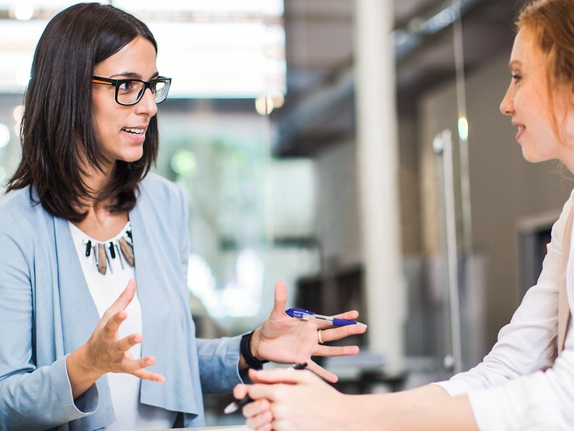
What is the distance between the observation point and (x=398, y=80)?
513cm

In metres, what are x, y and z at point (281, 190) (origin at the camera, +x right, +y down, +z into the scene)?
(-0.03, -0.15, 5.20)

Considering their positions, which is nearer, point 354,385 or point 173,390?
point 173,390

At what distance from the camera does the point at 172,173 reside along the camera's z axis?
16.7 feet

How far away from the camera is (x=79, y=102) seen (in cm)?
165

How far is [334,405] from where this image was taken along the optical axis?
112cm

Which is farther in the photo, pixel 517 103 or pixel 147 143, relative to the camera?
pixel 147 143

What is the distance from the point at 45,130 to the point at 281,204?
11.7ft

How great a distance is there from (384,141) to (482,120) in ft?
2.59

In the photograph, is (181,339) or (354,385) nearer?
(181,339)

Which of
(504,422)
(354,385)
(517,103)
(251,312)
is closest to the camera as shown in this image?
(504,422)

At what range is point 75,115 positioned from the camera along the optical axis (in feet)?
5.42

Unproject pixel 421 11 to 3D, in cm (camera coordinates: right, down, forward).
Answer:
(81, -124, 516)

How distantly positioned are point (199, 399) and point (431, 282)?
3.36 meters

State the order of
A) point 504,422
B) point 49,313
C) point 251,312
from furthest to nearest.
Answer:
point 251,312 → point 49,313 → point 504,422

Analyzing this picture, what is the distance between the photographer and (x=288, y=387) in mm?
1144

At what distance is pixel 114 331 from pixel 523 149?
27.8 inches

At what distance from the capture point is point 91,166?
1.71 meters

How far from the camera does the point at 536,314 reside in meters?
1.42

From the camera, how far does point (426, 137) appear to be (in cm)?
493

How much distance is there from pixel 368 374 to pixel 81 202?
2803 millimetres

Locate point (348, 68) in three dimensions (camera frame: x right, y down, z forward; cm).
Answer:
(38, -90, 522)

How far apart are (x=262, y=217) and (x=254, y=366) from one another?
11.3 feet
